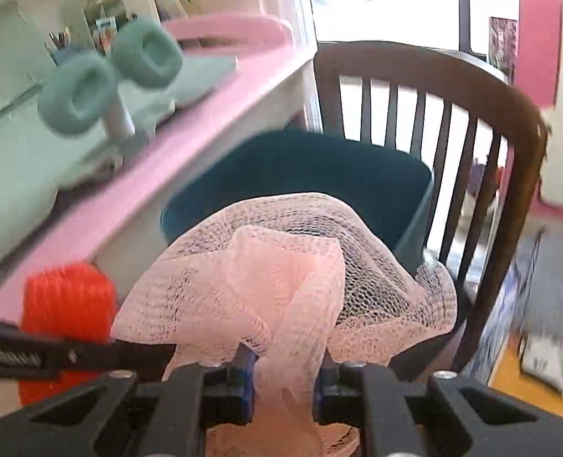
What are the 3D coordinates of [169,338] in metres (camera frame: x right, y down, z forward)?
(-0.040, 0.039, 0.141)

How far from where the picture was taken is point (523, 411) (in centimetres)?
6.6

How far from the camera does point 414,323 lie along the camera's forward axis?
0.145 m

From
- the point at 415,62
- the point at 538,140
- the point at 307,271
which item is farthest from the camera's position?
the point at 415,62

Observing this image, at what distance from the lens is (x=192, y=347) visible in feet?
0.444

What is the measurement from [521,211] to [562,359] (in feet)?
0.754

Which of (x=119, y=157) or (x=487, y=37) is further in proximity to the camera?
(x=487, y=37)

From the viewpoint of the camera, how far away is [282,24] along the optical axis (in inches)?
28.42

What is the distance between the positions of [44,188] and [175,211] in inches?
6.18

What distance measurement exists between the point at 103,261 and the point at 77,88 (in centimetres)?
17.4

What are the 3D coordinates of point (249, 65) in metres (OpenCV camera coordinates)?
(-0.054, -0.281, 0.671)

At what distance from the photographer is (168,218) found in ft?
1.220

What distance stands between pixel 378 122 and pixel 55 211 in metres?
0.595

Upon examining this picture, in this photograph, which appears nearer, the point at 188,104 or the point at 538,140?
the point at 538,140

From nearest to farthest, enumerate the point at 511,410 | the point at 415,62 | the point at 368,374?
the point at 511,410 → the point at 368,374 → the point at 415,62

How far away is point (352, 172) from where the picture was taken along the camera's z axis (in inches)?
18.15

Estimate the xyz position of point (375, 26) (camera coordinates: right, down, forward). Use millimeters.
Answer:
(549, -1194, 2180)

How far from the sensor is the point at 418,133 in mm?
638

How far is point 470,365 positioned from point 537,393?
0.160 metres

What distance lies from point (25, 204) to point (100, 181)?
99mm

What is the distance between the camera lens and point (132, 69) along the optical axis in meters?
0.389

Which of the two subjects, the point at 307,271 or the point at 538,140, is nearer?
the point at 307,271

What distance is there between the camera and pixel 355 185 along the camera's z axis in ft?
1.531
